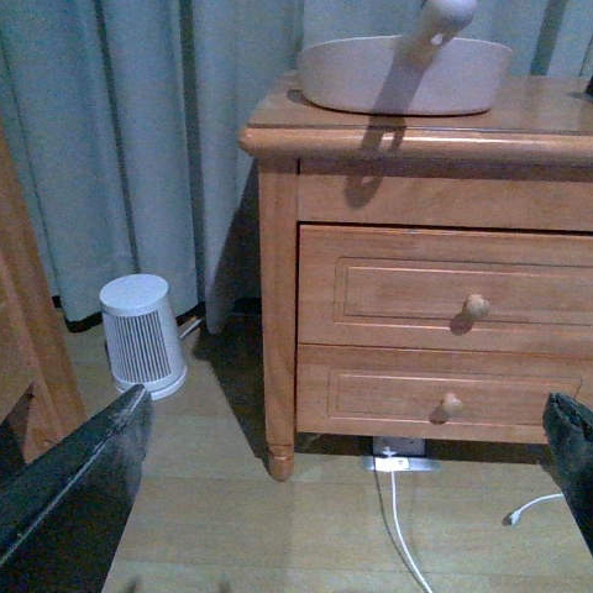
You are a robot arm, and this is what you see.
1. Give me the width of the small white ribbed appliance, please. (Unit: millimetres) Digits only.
117
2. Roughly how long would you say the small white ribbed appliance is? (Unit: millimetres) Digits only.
218
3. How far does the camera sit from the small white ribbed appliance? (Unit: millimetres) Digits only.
830
